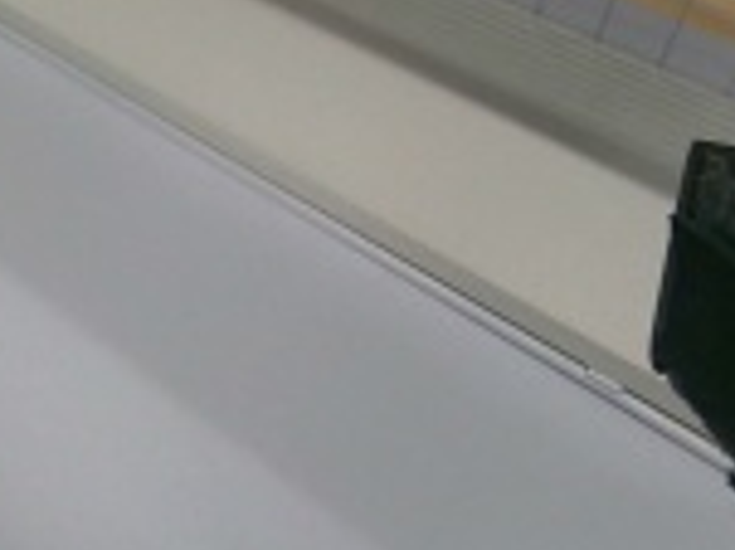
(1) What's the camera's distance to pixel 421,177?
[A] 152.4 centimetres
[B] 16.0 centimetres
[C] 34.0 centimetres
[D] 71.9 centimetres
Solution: C
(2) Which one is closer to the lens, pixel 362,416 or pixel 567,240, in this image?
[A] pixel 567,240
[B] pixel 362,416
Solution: B
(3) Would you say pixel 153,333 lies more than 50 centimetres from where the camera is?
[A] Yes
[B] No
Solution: B
